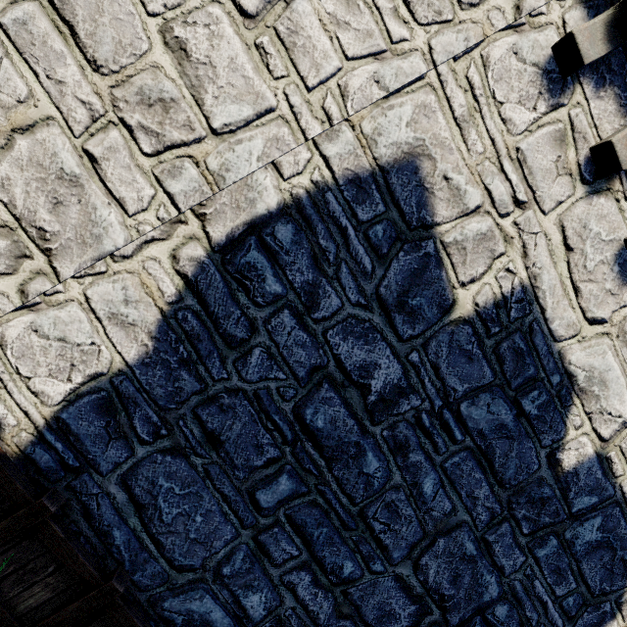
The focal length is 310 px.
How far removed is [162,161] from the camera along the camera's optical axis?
2668 mm

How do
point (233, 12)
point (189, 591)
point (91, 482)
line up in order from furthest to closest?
1. point (189, 591)
2. point (91, 482)
3. point (233, 12)

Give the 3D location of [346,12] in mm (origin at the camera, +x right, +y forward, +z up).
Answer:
(278, 2660, 2556)

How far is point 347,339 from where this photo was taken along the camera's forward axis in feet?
10.1

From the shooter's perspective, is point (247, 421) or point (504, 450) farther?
point (504, 450)

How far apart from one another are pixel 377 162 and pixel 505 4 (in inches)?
68.9

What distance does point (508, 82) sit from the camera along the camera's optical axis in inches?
114

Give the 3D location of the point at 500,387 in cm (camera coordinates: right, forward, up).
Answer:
(197, 332, -78)

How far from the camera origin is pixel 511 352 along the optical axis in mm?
3275

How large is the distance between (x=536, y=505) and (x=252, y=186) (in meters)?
4.58

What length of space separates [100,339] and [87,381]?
417 mm

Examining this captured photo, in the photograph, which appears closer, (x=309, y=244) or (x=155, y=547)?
(x=309, y=244)

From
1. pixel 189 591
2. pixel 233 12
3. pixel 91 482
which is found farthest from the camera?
pixel 189 591

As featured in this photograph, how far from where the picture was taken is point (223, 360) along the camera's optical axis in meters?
2.98

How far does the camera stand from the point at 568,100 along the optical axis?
2.99 m

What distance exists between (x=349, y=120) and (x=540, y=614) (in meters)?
5.95

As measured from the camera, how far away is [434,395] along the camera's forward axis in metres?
3.25

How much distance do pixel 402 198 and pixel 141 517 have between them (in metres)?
4.01

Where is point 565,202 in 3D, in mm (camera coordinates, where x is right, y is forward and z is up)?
(2508, 3117, 1106)

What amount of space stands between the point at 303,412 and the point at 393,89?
10.2ft

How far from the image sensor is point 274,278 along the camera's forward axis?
2928 mm

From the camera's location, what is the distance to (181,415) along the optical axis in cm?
301

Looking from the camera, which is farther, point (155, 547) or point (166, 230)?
point (155, 547)
